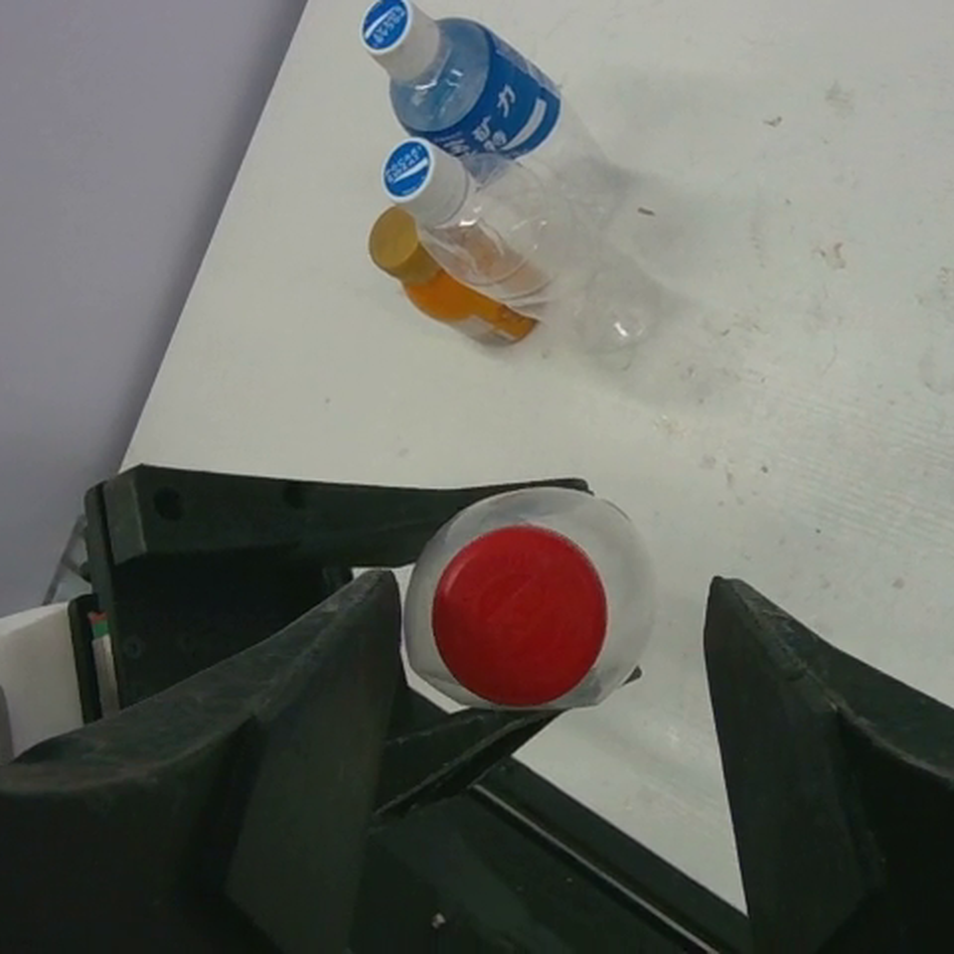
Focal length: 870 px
In image terms, the vertical direction the red cap seen at column 521, row 597 must move to reach the small orange bottle seen at column 452, row 313 is up.
The blue-and-white bottle cap seen at column 428, row 183 and the blue-labelled bottle seen at column 476, row 100 differ in distance from the gripper's fingertips, and the farther object is the blue-labelled bottle.
To come in line with the gripper, the gold cap seen at column 388, row 237 has to travel across the image to the right.
On the horizontal axis of the image, the small orange bottle seen at column 452, row 313 is positioned relative to the gripper on the left.
